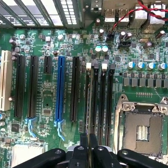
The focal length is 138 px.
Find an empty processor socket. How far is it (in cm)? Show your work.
Position in the image: (143, 131)
Edge pixels: (123, 132), (161, 134)
Apparent size = sqrt((161 - 123)**2 + (134 - 132)**2) = 38 px
Actual size ~ 5.0 cm
Distance = focal length * actual size / apparent size = 138 * 5.0 / 38 = 18.2 cm
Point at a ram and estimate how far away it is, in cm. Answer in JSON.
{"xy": [88, 105], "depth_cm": 19.4}
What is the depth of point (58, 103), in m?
0.193
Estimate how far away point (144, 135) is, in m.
0.187
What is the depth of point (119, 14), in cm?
18.0
